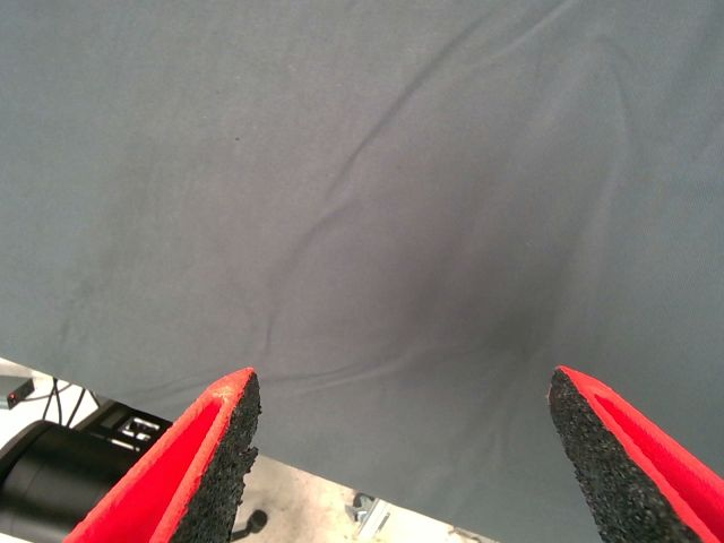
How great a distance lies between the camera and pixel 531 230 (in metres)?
0.237

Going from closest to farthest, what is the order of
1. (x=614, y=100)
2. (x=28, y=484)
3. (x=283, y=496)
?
(x=614, y=100)
(x=28, y=484)
(x=283, y=496)

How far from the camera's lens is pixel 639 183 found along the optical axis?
0.741 feet

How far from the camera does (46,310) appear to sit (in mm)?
263

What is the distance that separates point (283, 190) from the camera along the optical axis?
0.234 metres

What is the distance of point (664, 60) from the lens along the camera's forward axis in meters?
0.207

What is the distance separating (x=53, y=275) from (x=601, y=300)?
320mm

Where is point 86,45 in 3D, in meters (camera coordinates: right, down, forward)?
(-0.136, -0.115, 0.212)

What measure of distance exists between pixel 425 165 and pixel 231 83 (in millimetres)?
106

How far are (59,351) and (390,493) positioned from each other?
0.780 feet

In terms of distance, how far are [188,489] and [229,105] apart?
20.1 cm

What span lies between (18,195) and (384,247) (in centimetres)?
20.5

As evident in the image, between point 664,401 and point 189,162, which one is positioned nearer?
point 189,162

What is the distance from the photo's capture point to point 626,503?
71mm

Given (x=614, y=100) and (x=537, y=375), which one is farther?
(x=537, y=375)

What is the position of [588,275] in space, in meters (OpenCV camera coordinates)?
(0.127, -0.002, 0.244)

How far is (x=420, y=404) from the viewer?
0.278 meters

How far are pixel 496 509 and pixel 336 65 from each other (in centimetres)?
30.3

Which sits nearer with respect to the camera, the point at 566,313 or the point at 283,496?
the point at 566,313

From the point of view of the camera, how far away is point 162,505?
68 millimetres

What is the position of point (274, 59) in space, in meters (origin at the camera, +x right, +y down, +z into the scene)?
(-0.043, -0.108, 0.212)

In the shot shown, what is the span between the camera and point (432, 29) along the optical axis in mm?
205

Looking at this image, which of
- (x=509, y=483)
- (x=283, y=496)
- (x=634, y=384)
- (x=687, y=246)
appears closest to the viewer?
(x=687, y=246)
